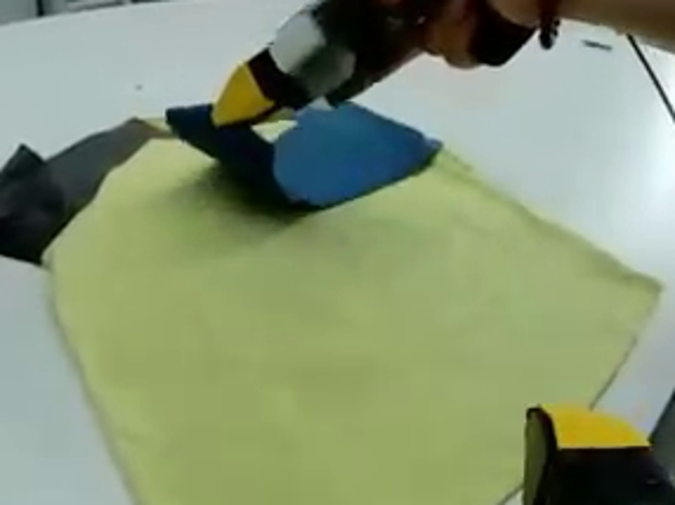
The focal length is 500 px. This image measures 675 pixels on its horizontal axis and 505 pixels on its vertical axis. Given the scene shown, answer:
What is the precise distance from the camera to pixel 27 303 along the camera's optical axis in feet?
0.825

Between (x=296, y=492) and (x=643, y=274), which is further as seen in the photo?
(x=643, y=274)

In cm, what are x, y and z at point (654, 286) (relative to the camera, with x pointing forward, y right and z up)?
(33.6, 25.2, -3.3)

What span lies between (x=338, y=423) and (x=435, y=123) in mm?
389

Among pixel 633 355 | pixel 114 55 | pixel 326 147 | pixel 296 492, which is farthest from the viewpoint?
pixel 114 55

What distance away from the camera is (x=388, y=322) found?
0.285 meters

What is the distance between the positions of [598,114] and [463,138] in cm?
30.6

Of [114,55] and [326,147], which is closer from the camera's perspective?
[326,147]

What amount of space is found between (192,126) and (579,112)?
22.28 inches

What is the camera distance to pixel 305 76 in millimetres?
295

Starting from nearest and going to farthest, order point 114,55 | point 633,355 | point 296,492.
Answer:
point 296,492 < point 633,355 < point 114,55

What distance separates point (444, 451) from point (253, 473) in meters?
0.088

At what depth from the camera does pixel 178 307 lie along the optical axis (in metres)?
0.270

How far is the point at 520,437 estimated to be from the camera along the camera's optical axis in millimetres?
230

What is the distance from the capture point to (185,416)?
217 millimetres

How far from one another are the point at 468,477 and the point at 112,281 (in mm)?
224

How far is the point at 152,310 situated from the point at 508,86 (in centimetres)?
63.0

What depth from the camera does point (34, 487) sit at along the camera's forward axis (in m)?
0.170

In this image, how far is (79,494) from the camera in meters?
0.175

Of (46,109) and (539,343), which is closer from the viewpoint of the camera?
(539,343)

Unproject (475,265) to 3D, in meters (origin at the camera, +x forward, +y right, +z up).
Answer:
(0.335, 0.095, -0.010)

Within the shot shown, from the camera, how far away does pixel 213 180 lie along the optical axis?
379mm

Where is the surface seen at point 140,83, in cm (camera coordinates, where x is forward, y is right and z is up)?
(54.8, -23.5, 20.4)
